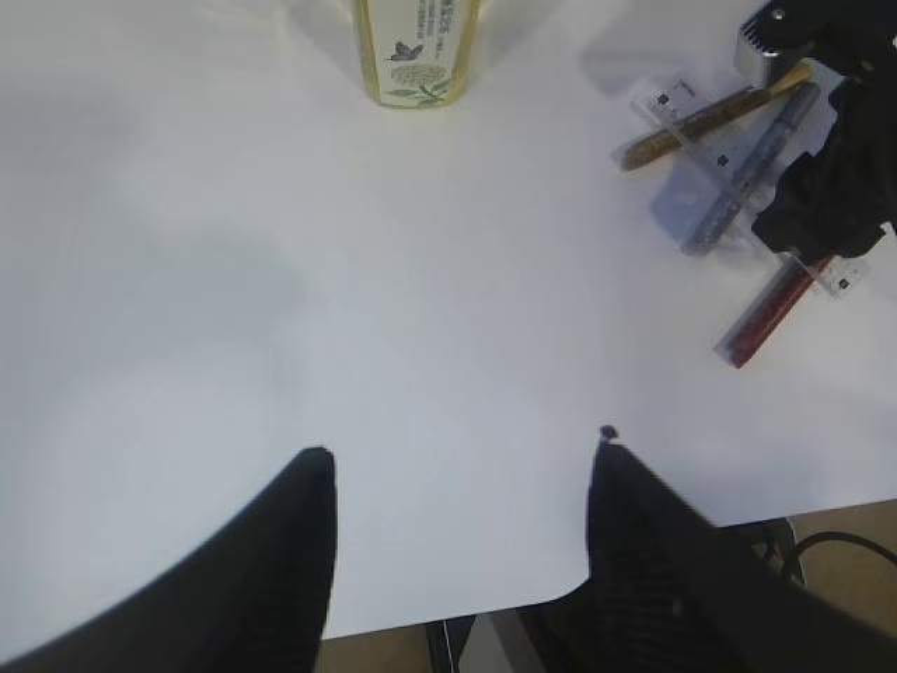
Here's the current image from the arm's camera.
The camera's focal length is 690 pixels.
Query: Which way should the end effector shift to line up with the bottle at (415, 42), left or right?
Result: left
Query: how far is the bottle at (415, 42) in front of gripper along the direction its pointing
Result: around 25.0 cm
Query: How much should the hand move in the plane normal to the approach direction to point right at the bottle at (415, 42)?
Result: left: 2.0 cm, up: 7.5 cm
